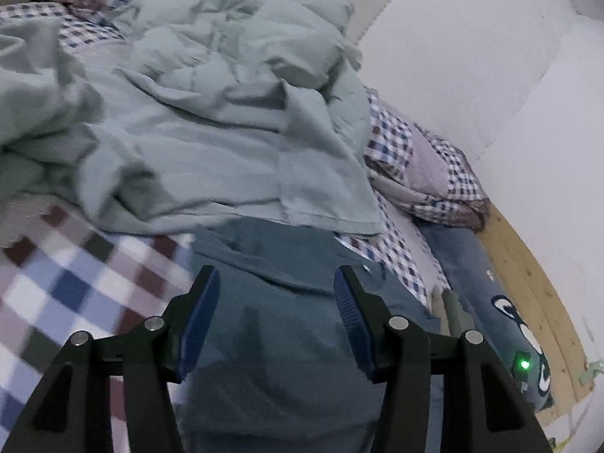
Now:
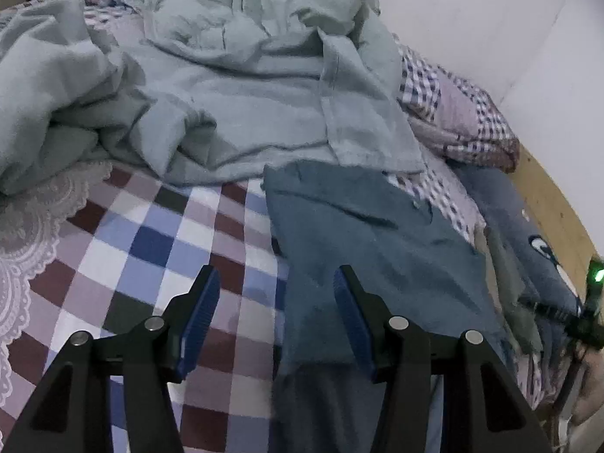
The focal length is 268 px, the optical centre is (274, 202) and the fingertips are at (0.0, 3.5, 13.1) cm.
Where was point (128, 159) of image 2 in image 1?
[68, 198]
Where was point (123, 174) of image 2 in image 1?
[60, 213]
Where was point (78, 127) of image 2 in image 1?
[28, 158]
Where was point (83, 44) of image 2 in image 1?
[44, 74]
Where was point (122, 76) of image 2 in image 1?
[79, 110]
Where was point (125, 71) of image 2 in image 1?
[83, 105]
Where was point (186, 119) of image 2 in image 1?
[125, 168]
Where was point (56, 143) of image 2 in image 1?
[5, 171]
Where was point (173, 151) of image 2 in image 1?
[107, 199]
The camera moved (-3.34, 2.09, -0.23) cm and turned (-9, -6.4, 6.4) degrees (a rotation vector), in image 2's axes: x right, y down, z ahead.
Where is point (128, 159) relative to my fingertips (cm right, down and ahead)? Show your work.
Match in image 1: (68, 198)
Lens distortion: too large to triangulate
Estimated depth ~ 19.5 cm
Right of the camera ~ -12.1 cm
Down from the camera ~ -3.6 cm
From the fingertips = (right, down, depth) - fingertips = (-12.1, -3.6, 19.5) - (0.0, 3.5, 13.1) = (-12.1, -7.1, 6.4) cm
If I closed now, would that point be between the fingertips? no
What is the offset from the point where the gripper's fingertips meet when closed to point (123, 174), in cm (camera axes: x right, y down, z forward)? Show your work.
Match in image 1: (60, 213)
Lens distortion: too large to triangulate
Estimated depth ~ 18.4 cm
Right of the camera ~ -11.8 cm
Down from the camera ~ -2.2 cm
From the fingertips = (right, down, depth) - fingertips = (-11.8, -2.2, 18.4) - (0.0, 3.5, 13.1) = (-11.8, -5.7, 5.3) cm
If I closed now, would that point be between the fingertips? no
